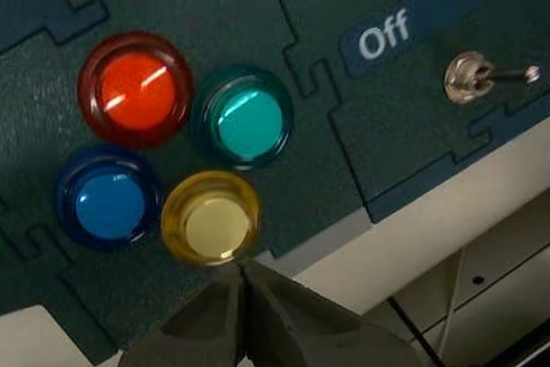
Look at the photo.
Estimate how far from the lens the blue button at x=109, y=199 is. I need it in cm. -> 14 cm
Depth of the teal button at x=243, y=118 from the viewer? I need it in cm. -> 14 cm
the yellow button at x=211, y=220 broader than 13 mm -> yes
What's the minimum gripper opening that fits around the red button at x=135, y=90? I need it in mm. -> 32 mm
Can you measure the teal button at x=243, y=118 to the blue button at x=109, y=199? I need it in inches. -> 2 in
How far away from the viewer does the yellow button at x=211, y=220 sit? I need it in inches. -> 6 in
